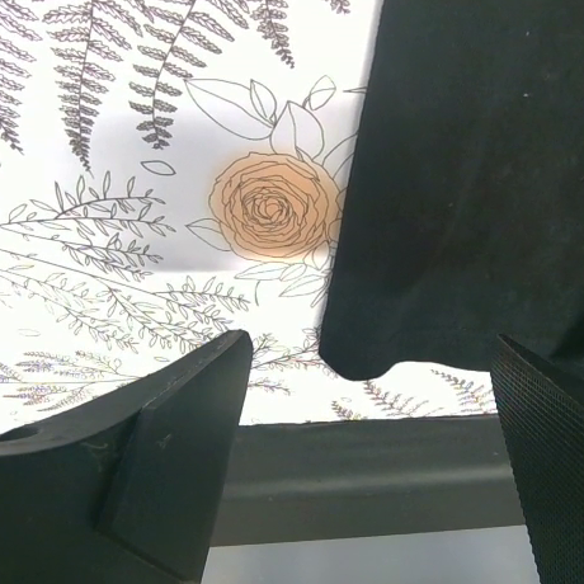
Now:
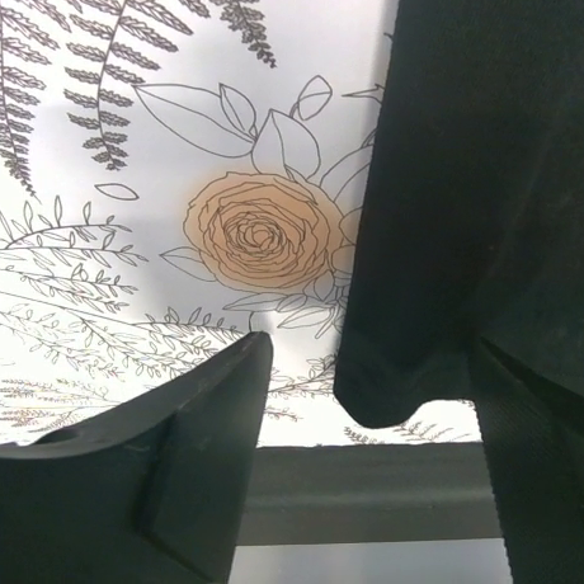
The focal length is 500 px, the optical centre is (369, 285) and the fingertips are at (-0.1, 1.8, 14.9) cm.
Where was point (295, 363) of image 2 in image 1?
[291, 332]
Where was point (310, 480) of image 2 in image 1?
[297, 463]
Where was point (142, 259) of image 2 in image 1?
[171, 230]
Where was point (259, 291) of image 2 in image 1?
[266, 260]
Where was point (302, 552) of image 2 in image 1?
[282, 552]
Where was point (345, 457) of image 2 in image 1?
[331, 436]
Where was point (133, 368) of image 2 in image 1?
[148, 339]
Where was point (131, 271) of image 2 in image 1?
[159, 240]
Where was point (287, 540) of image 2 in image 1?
[268, 536]
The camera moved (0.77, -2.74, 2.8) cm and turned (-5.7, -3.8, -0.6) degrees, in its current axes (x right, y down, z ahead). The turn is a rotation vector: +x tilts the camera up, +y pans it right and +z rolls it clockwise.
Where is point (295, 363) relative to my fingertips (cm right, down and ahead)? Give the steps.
Match in image 1: (291, 332)
Lens distortion: small
Without the rotation = (291, 332) rotated by (5.7, 3.8, 0.6) degrees = (325, 281)
Disparity in y = 281 - 363 = -82 px
Pixels from centre = 281 - 285 = -4 px
Depth = (focal length * move down - pixels from centre * move ahead) / disparity = (500 * (-2.74) - (-4) * 2.8) / (-82) = (-1370 - (-11.2)) / (-82) = -1358.8 / (-82) = 16.6 cm
Right of the camera = (x - centre x) * depth / focal length = (295 - 369) * 16.6 / 500 = -2.5 cm
Down from the camera = (y - centre y) * depth / focal length = (363 - 285) * 16.6 / 500 = 2.6 cm
From the fingertips = (right, down, depth) - fingertips = (-2.5, 2.6, 16.6) - (-0.1, 1.8, 14.9) = (-2.4, 0.8, 1.7) cm
Between the fingers? maybe
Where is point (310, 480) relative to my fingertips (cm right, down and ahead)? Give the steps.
Match in image 1: (297, 463)
Lens distortion: small
Without the rotation = (297, 463) rotated by (5.7, 3.8, 0.6) degrees = (331, 407)
Disparity in y = 407 - 480 = -73 px
Pixels from centre = 407 - 285 = 122 px
Depth = (focal length * move down - pixels from centre * move ahead) / disparity = (500 * (-2.74) - 122 * 2.8) / (-73) = (-1370 - 341.6) / (-73) = -1711.6 / (-73) = 23.4 cm
Right of the camera = (x - centre x) * depth / focal length = (310 - 369) * 23.4 / 500 = -2.8 cm
Down from the camera = (y - centre y) * depth / focal length = (480 - 285) * 23.4 / 500 = 9.1 cm
From the fingertips = (right, down, depth) - fingertips = (-2.8, 9.1, 23.4) - (-0.1, 1.8, 14.9) = (-2.7, 7.3, 8.5) cm
Between the fingers? no
